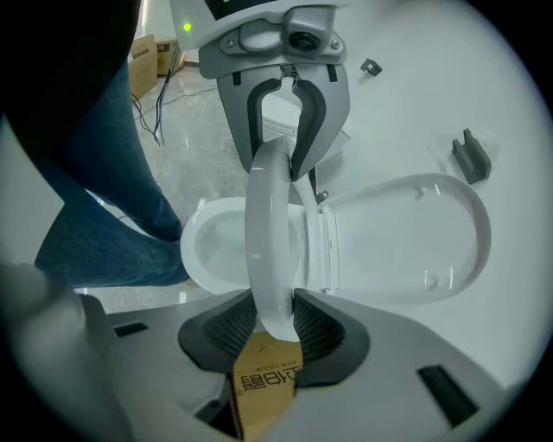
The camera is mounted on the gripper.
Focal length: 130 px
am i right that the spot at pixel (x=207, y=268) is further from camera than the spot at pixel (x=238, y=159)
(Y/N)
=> N
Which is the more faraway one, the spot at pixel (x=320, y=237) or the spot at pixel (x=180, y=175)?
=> spot at pixel (x=180, y=175)
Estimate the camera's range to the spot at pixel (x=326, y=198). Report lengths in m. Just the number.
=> 0.720
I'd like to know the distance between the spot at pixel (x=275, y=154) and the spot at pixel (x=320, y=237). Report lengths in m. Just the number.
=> 0.440
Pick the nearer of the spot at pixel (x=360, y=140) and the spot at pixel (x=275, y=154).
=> spot at pixel (x=275, y=154)
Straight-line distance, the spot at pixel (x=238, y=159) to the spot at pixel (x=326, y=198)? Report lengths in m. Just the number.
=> 0.723
